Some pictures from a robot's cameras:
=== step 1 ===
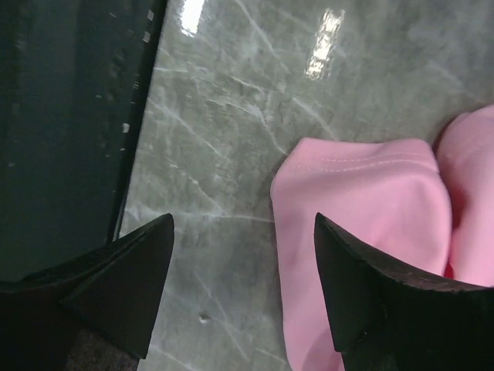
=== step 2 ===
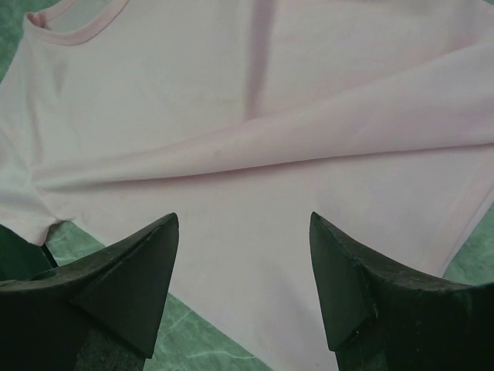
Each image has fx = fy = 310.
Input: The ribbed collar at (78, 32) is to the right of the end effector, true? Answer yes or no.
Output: no
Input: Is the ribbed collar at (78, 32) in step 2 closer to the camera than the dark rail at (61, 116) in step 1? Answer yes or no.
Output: no
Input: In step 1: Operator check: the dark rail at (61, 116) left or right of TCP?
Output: left
